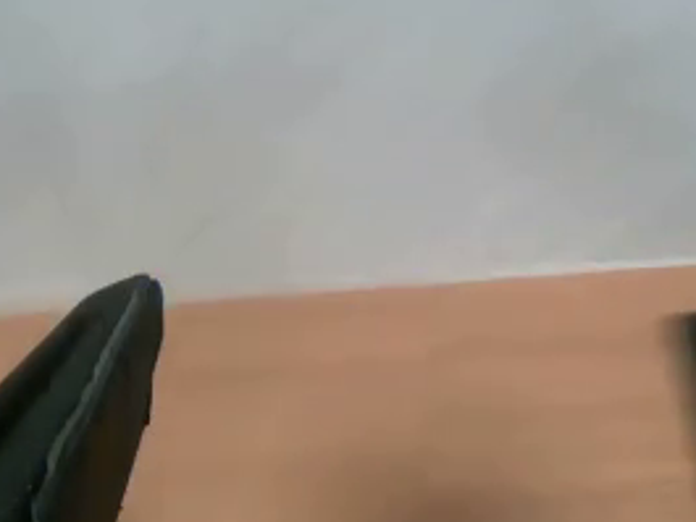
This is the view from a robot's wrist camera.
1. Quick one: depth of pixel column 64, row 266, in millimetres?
817 millimetres
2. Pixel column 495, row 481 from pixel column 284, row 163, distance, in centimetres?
31.1 centimetres
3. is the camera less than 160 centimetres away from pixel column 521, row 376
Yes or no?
yes
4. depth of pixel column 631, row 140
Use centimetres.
67.5 centimetres
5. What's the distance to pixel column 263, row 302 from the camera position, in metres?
0.801 metres
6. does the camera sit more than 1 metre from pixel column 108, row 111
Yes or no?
no
